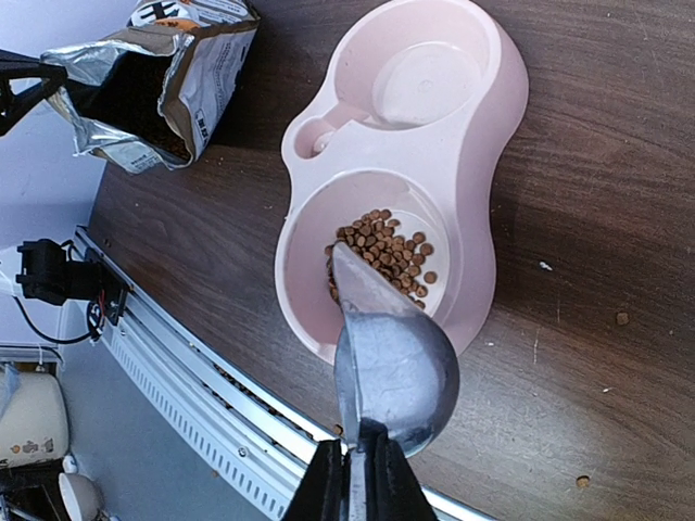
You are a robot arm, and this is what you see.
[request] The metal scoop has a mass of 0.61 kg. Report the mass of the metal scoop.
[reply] 0.61 kg
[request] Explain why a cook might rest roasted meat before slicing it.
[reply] Resting lets the meat hold on to more of its juices when it is cut.
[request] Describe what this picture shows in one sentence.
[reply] A gripper holds a metal scoop over a pale pink double bowl containing some brown kibble, with a bag and some equipment off to the left on and beside a dark wood-look surface.
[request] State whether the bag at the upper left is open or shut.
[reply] The bag is open.
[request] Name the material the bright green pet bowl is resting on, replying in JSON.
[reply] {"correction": "The pet bowl is pale pink, not bright green.", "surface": "dark brown wood or wood-look surface"}
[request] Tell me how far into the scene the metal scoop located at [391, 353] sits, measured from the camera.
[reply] 9.7 centimeters.
